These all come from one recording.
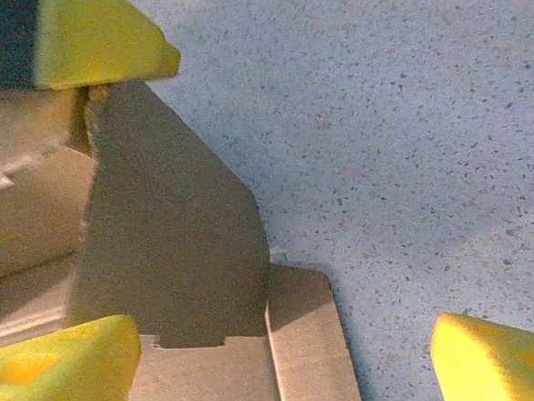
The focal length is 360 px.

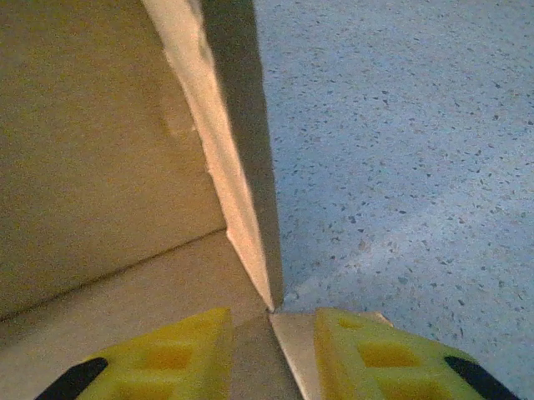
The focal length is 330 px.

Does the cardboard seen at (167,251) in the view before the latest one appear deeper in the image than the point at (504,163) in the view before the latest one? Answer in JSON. {"value": false}
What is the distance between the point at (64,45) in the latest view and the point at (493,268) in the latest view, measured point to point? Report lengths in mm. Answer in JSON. {"value_mm": 193}
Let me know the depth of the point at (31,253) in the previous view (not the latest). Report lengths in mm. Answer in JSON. {"value_mm": 269}
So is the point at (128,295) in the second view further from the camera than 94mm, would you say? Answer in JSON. {"value": true}
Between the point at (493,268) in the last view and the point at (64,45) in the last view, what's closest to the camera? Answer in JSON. {"value": "point at (64,45) in the last view"}
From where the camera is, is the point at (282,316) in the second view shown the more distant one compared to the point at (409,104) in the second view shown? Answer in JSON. {"value": false}
